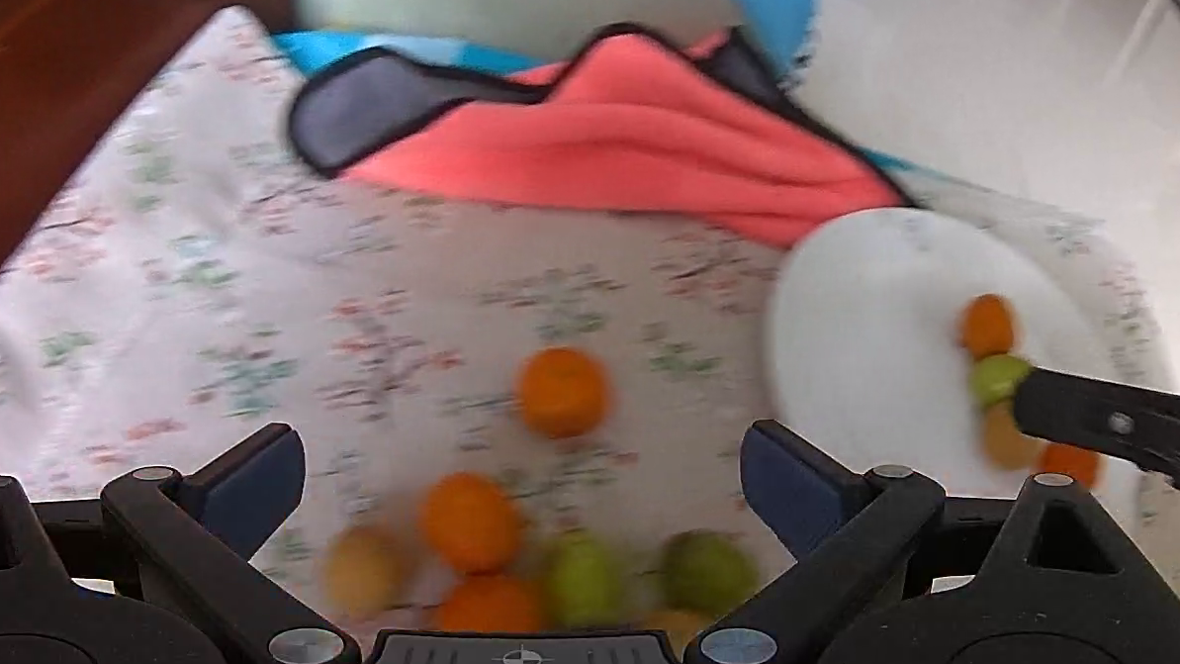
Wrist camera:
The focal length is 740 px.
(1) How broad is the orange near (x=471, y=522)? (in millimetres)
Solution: 33 mm
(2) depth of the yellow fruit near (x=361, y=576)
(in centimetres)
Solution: 20.3 cm
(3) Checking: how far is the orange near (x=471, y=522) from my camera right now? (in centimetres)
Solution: 21.2 cm
